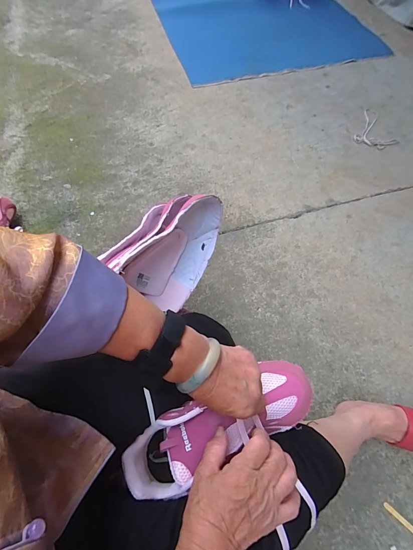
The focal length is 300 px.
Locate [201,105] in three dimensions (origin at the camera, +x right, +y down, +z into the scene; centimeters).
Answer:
(-2.2, -72.0, 126.4)

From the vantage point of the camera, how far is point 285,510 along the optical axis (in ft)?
0.961

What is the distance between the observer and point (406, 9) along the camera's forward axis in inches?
65.06

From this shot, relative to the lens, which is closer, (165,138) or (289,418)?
(289,418)

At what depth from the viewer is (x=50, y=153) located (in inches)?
43.95

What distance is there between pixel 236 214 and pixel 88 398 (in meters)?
0.760

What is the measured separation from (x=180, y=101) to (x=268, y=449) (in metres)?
1.335

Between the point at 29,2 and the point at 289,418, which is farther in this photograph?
the point at 29,2

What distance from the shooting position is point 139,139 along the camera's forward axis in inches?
45.68

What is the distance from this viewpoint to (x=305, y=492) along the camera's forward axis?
0.371 metres

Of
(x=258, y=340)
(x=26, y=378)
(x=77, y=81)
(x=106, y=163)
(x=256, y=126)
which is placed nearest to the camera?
(x=26, y=378)

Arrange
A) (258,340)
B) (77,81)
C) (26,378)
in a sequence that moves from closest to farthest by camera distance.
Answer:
(26,378) → (258,340) → (77,81)

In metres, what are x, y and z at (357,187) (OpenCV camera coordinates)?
(0.534, -0.309, 1.053)

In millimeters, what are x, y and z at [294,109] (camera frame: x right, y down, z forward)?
(374, -700, 1260)

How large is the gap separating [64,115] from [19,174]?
34.1 cm

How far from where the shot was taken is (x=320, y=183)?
105.1 cm

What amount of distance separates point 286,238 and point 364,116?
75.3cm

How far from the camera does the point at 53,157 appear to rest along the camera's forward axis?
110.0 centimetres

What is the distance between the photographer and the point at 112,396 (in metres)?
0.364

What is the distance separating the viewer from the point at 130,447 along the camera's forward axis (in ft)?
1.222

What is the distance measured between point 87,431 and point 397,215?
1.084 metres

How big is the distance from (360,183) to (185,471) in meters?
1.072

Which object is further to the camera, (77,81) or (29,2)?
(29,2)
